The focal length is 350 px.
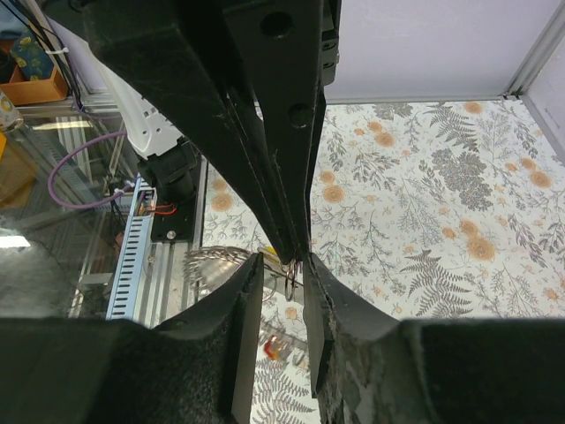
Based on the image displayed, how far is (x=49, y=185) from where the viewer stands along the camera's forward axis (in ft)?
1.961

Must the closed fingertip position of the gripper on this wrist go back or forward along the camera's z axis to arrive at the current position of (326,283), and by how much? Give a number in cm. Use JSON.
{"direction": "back", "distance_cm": 4.3}

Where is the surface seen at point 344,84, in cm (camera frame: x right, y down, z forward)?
(13.9, -30.9, 81.0)

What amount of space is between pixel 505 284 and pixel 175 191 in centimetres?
55.4

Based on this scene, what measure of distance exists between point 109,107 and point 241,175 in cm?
77.6

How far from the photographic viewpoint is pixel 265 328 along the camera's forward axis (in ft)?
1.655

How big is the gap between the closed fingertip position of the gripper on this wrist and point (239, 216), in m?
0.465

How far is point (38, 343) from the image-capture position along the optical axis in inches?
1.30

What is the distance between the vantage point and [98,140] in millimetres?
700

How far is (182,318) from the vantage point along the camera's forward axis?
7.8cm

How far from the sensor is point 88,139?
71.1cm

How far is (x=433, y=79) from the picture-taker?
0.810 meters

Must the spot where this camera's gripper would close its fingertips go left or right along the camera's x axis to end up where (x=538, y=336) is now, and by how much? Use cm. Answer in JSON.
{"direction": "right", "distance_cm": 2.5}

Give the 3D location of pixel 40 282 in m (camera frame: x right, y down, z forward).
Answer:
(-0.388, 0.105, 0.540)

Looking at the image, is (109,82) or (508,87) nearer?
(109,82)

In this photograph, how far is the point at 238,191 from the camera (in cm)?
12.9

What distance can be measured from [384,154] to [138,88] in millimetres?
650

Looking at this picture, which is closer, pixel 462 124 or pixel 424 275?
pixel 424 275

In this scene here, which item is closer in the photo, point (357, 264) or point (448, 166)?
point (357, 264)

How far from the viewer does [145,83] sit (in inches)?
3.45

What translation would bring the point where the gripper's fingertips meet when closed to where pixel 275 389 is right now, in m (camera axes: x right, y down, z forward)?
(-0.012, 0.213, 0.311)

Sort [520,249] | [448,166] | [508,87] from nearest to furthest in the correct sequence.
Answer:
[520,249] → [448,166] → [508,87]

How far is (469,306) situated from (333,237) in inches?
9.18

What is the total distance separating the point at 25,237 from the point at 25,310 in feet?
0.446

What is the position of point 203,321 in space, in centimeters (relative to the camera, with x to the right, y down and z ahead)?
(-1.8, 2.3, 7.6)

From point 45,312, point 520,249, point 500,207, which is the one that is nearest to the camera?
point 45,312

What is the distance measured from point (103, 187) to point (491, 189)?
72.4 cm
